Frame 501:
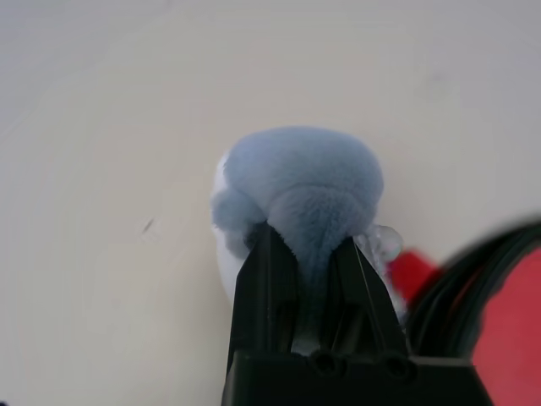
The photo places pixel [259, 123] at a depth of 18.7 centimeters.
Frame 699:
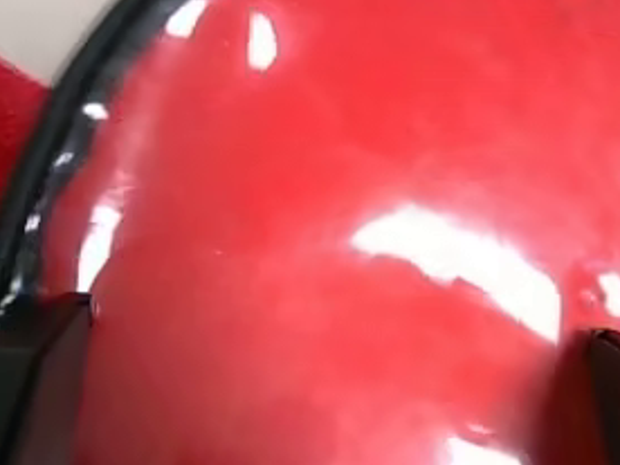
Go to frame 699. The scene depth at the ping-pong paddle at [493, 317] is 13.3 centimeters.
